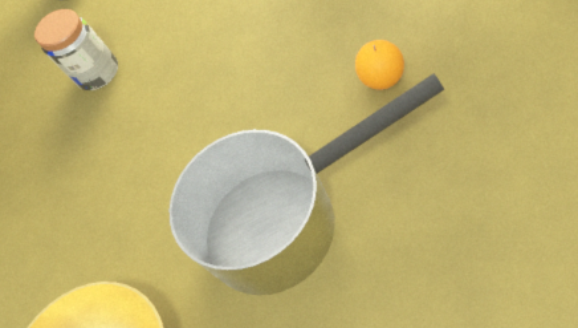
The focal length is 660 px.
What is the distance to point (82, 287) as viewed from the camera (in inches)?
30.62

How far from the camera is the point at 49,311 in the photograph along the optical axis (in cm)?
78.1

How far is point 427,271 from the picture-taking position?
72.4 centimetres

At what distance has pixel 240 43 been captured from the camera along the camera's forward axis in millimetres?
975

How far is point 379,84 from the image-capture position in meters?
0.83

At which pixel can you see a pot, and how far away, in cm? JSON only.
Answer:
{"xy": [268, 201], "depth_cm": 82.6}

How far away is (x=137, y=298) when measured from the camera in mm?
764

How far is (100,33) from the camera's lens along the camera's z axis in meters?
1.07

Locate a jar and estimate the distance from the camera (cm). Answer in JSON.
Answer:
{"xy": [76, 49], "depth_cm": 93.9}
